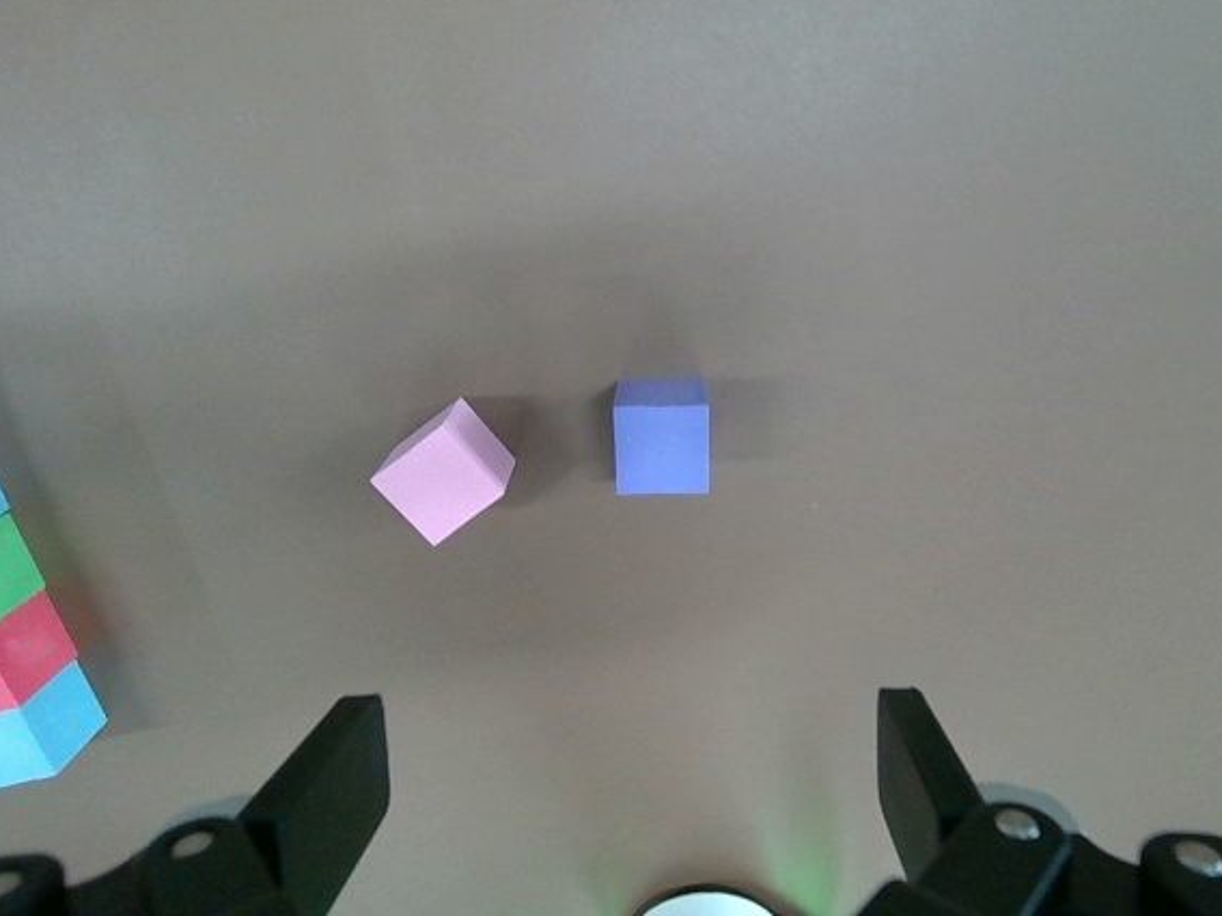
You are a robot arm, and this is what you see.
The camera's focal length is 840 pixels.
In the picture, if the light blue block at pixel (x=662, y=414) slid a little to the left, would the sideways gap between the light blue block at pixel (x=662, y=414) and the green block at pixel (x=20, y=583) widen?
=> no
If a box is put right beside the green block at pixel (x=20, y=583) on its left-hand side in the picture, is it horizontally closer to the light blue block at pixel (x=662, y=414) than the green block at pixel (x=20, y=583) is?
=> no
